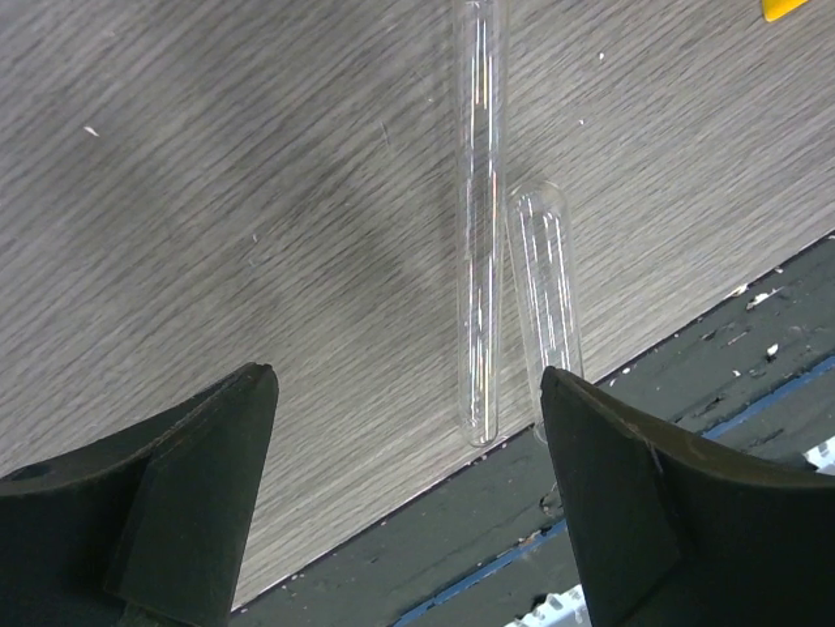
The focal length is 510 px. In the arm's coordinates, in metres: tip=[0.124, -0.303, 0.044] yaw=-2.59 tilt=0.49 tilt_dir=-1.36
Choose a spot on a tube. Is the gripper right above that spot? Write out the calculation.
Tube: pixel (471, 52)
Spot straight below the gripper: (391, 331)
Error right in the picture ≈ 0.023 m
Error up in the picture ≈ 0.088 m
Picture right, in the arm's axes = (cos(yaw), sin(yaw)) = (cos(-2.59), sin(-2.59)) = (-0.852, -0.524)
Picture up, in the arm's axes = (-sin(yaw), cos(yaw)) = (0.524, -0.852)
Move = error right × picture right + error up × picture up = 0.023 × (-0.852, -0.524) + 0.088 × (0.524, -0.852) = (0.027, -0.087) m
New position = tip + move = (0.124, -0.303) + (0.027, -0.087) = (0.151, -0.390) m
Distance to move = √(0.027² + (-0.087)²) = 0.091 m
Lined up (within 0.02 m)? 0.091 ≥ 0.02, so no
